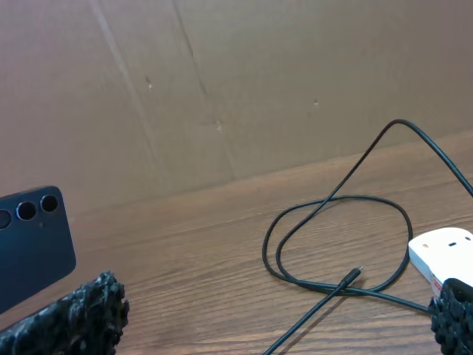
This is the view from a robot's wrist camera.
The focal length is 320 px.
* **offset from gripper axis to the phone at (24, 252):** left: 189 millimeters, down: 75 millimeters
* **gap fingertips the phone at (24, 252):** 232 millimeters
